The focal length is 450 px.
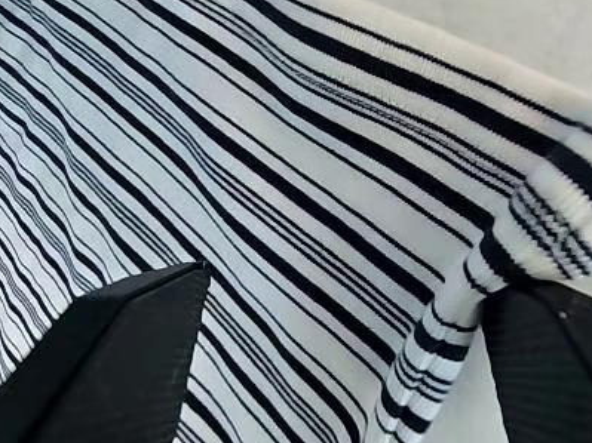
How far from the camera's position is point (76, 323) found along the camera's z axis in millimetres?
69

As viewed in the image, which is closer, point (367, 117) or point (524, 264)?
point (524, 264)

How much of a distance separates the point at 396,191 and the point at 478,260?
0.091ft

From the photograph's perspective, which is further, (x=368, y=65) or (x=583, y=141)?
(x=368, y=65)

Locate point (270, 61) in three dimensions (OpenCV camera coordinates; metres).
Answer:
(-0.006, -0.044, 0.131)

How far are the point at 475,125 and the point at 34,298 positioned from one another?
20.8 cm

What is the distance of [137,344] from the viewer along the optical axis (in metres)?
0.073

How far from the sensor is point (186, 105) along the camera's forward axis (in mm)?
155

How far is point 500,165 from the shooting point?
0.088 metres

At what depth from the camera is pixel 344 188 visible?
0.114 m

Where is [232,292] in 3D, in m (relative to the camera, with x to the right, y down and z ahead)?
(-0.020, 0.023, 0.143)

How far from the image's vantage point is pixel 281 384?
13.8 centimetres

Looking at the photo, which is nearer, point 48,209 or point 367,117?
point 367,117

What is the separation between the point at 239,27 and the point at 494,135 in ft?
0.280

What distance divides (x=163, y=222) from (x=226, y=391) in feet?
0.200

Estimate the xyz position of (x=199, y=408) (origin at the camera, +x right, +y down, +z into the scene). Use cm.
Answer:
(-3.4, 6.6, 16.0)

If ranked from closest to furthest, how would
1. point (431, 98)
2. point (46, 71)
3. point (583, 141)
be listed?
point (583, 141) < point (431, 98) < point (46, 71)

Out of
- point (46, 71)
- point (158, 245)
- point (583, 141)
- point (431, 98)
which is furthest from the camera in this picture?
point (46, 71)

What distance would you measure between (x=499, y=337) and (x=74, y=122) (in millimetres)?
181

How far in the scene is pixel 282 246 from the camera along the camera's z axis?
12.9cm

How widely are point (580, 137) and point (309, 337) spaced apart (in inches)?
3.48

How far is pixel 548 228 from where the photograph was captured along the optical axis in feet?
0.245

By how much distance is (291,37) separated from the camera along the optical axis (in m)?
0.125
